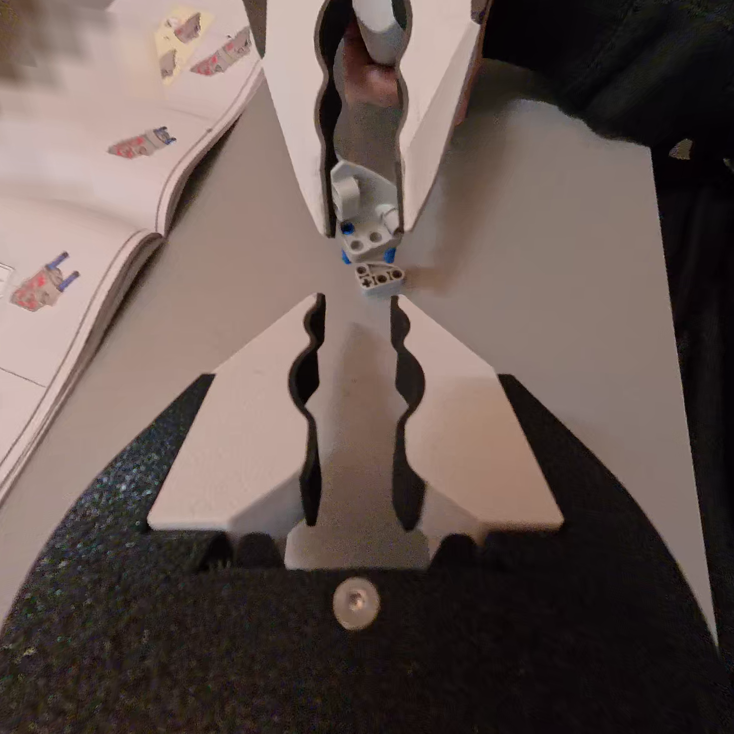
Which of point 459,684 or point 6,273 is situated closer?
point 459,684

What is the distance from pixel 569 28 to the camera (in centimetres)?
18.6

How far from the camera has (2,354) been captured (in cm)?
17.8

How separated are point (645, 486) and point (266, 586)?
180 mm

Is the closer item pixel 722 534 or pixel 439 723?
pixel 439 723

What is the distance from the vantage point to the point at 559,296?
19.6 centimetres

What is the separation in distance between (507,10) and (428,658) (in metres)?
0.265

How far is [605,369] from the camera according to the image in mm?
186

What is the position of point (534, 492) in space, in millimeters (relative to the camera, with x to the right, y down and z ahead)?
(30, 22, 71)

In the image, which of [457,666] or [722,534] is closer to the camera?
[457,666]

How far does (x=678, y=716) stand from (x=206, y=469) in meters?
0.072

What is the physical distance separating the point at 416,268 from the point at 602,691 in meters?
0.177

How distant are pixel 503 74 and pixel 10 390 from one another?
1.077ft

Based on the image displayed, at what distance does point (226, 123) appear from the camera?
215 mm

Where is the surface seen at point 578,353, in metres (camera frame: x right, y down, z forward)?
(0.102, -0.008, 0.188)

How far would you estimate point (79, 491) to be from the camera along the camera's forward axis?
6.60 inches

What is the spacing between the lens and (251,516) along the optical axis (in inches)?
2.61

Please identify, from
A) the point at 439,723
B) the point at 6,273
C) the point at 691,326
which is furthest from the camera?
the point at 691,326

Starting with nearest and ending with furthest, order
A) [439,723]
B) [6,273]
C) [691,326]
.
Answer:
[439,723]
[6,273]
[691,326]

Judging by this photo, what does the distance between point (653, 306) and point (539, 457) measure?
0.169 m

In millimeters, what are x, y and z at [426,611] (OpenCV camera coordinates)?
(8, 31, 52)

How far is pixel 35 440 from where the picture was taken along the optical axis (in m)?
0.171

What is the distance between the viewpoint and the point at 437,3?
111 millimetres
